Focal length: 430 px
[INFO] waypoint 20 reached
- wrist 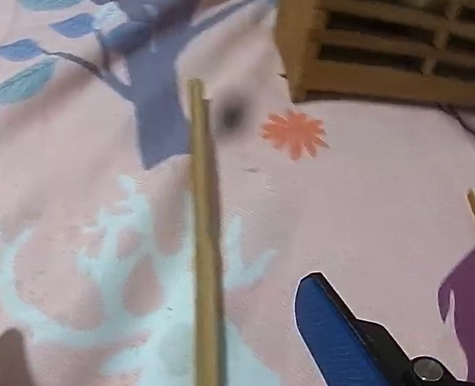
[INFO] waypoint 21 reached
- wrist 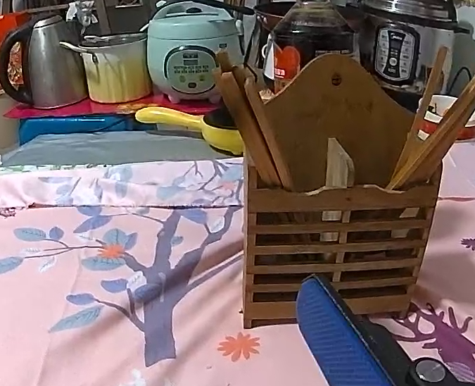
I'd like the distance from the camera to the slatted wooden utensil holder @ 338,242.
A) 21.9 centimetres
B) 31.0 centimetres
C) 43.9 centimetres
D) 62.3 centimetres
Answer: B
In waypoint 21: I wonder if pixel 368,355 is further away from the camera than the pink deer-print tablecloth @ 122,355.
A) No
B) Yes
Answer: A
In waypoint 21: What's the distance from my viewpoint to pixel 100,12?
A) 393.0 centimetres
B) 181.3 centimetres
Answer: B
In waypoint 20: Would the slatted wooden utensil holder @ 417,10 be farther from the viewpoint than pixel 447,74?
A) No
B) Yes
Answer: A
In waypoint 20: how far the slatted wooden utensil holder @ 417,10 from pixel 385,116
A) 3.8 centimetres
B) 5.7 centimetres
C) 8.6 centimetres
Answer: B
